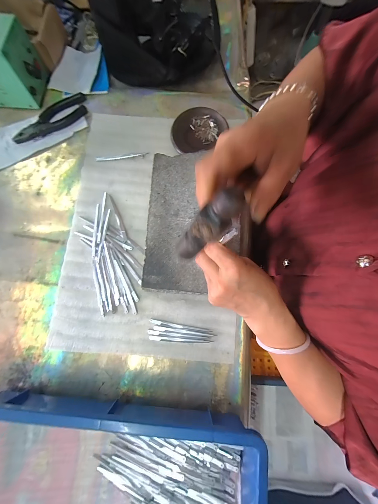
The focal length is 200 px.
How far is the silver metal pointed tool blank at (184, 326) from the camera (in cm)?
34.2
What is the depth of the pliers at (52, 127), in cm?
40.8
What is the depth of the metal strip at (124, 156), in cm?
39.7
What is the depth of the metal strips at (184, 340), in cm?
33.8
